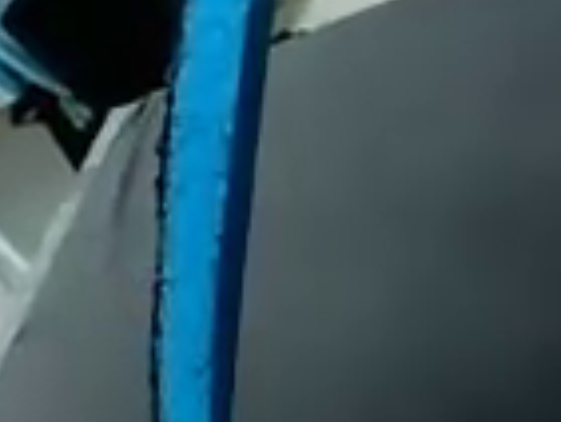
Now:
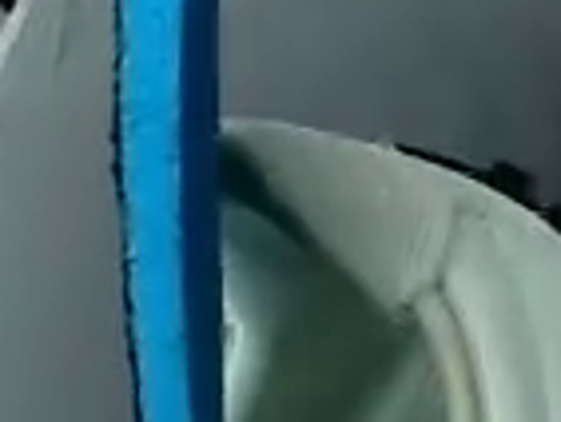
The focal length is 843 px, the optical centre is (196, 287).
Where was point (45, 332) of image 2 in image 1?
out of view
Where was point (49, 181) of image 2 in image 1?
[90, 406]
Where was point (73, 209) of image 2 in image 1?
out of view
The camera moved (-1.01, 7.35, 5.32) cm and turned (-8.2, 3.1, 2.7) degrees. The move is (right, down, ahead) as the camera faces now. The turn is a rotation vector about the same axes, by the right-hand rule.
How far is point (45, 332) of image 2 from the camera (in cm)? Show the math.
In image 1: out of view, so can't triangulate
Depth ≈ 45.2 cm
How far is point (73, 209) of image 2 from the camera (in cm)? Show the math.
In image 1: out of view, so can't triangulate
Depth ≈ 48.5 cm
